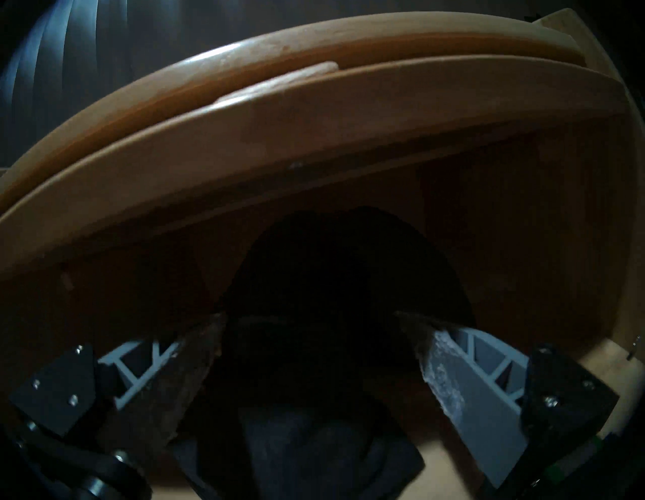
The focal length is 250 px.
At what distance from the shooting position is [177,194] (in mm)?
66

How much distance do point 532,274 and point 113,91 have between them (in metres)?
1.29

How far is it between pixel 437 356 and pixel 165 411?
0.294 feet

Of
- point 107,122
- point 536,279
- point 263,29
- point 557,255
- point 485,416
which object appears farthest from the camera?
point 263,29

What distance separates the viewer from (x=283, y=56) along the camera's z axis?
8.0 cm

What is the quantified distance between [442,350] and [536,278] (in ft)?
0.65

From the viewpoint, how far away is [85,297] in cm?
16.4

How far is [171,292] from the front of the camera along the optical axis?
0.953 ft

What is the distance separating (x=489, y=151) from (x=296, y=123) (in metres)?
0.24

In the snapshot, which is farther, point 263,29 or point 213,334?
point 263,29

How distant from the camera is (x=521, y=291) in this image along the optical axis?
21.7 cm

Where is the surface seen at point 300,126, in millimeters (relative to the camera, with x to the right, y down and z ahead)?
(-5, -31, 61)

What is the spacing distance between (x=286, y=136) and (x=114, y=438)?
86mm

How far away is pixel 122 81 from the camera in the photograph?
0.74 m

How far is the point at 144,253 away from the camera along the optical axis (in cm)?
25.5

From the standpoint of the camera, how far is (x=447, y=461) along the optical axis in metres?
0.10

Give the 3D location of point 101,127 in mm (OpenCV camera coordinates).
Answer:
(-85, -47, 78)

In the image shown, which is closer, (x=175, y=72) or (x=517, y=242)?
(x=175, y=72)

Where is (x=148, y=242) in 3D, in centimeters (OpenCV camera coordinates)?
(-19.9, -0.7, 26.7)

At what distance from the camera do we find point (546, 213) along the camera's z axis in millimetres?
171

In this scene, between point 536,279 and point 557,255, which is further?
point 536,279

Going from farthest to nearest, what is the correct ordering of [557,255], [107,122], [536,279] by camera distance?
[536,279]
[557,255]
[107,122]

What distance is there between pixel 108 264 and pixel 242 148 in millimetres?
224
